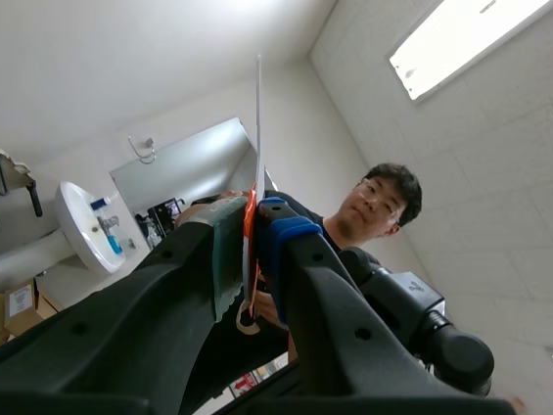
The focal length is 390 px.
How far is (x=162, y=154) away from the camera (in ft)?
8.027

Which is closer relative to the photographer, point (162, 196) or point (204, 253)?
point (204, 253)

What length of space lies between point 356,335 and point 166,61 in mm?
2002

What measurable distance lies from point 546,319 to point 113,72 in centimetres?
242.6

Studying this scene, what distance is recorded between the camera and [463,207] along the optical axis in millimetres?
1987

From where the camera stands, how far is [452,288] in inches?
97.91

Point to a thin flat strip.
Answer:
[258, 115]

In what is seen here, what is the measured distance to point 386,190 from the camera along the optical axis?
2.945 ft

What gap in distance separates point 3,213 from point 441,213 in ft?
8.169

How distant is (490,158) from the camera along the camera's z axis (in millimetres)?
1667

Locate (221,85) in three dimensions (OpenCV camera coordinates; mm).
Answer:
(-340, -758, 2376)

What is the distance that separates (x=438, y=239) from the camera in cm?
233.6

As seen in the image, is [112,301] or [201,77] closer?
[112,301]

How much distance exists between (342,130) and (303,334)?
2613 mm

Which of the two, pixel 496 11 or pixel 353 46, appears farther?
pixel 353 46

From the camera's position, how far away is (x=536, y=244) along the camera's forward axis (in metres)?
1.689

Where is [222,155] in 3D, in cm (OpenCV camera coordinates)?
(-39.1, -38.3, 280.6)

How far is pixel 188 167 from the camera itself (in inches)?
107.76

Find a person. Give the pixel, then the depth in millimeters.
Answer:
[387,212], 903 millimeters
